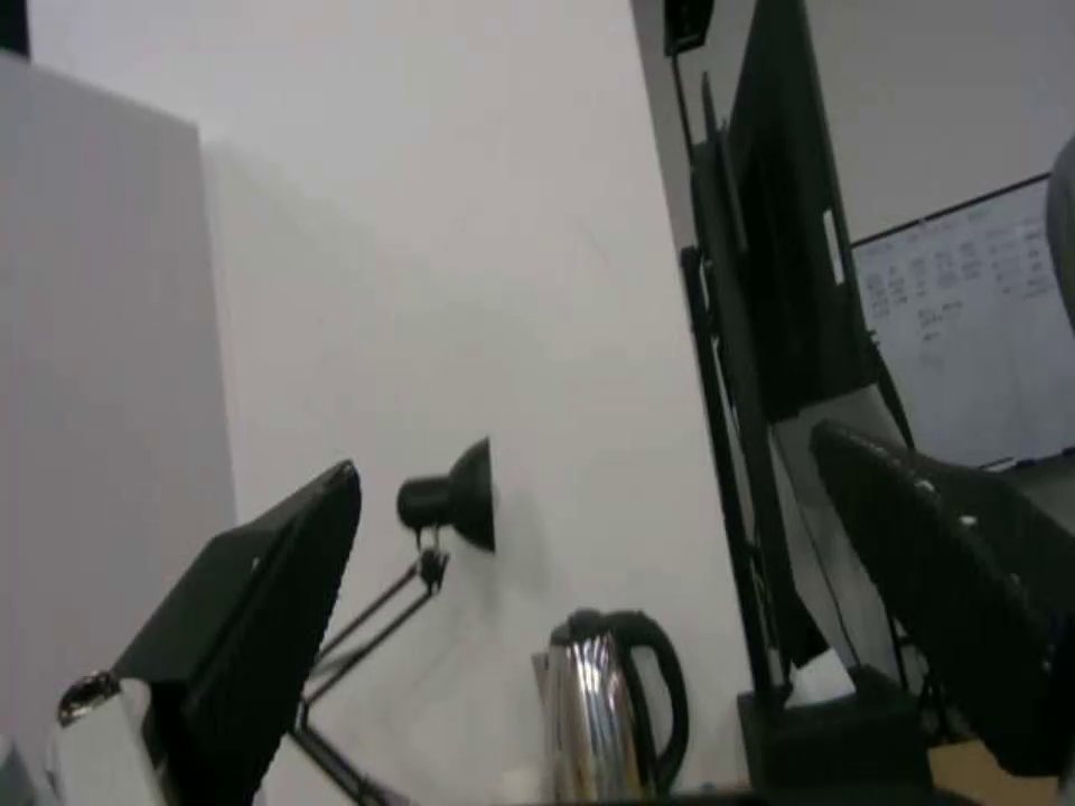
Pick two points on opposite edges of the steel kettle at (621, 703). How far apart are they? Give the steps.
Actual span ≈ 19.8 cm
Opposite edges: (544, 710), (685, 698)
Span in pixels = √((685 − 544)² + (710 − 698)²) = 142 px
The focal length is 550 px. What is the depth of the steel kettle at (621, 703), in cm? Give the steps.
Distance = focal length × actual span ÷ span in pixels = 550 × 19.8 ÷ 142 = 76.7 cm
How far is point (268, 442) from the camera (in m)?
0.982
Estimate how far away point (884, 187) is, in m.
2.742
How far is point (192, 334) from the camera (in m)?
0.941
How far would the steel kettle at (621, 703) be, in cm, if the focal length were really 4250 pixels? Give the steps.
Distance = focal length × actual span ÷ span in pixels = 4250 × 19.8 ÷ 142 = 592.6 cm
